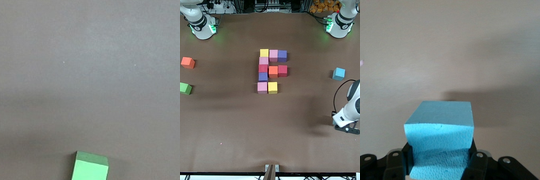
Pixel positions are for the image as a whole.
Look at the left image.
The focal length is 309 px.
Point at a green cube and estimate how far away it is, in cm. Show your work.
Location: (88, 174)
Opposite edges: (72, 171), (106, 178)
Span in the image = sqrt((106 - 72)**2 + (178 - 171)**2) = 35 px
True span ~ 6.1 cm
Depth = focal length * true span / span in the image = 309 * 6.1 / 35 = 53.9 cm
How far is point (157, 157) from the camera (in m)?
0.605
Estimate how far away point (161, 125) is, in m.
0.600
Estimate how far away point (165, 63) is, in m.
0.592
